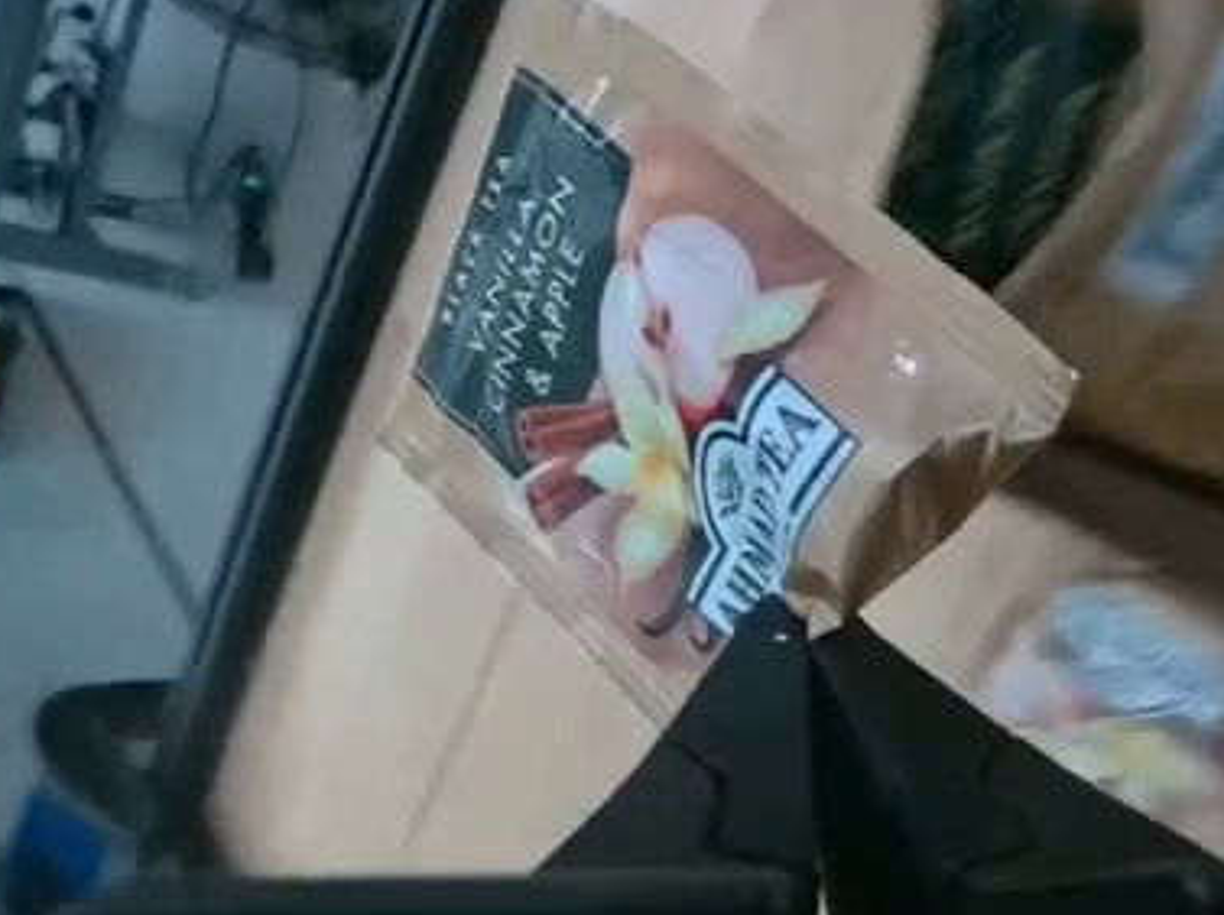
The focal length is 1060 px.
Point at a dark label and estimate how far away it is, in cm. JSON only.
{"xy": [504, 361], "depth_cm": 12.9}
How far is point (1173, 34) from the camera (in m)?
0.125
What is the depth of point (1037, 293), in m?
0.131
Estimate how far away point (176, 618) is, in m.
2.240
